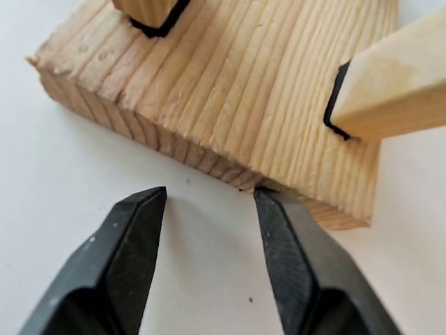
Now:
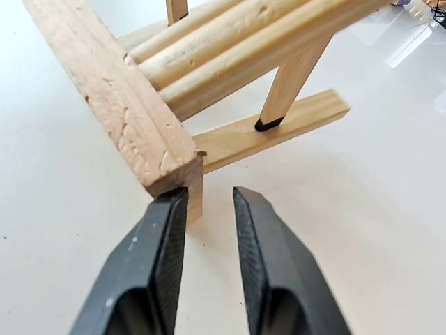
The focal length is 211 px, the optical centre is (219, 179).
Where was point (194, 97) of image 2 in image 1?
moved
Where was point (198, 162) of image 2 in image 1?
moved
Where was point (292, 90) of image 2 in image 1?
moved
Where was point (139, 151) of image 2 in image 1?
moved
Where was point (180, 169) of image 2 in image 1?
moved
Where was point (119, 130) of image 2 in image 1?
moved
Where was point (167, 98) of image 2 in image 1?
moved
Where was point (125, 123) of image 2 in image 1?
moved
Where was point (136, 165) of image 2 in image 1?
moved
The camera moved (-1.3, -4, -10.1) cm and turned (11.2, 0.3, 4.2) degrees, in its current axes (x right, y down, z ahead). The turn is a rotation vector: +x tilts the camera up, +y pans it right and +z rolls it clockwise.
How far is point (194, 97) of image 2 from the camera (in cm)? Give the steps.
Match in image 1: it moved, so can't triangulate
Depth by eye ≈ 9.6 cm
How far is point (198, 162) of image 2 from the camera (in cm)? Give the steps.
Match in image 1: it moved, so can't triangulate
Depth by eye ≈ 8.6 cm
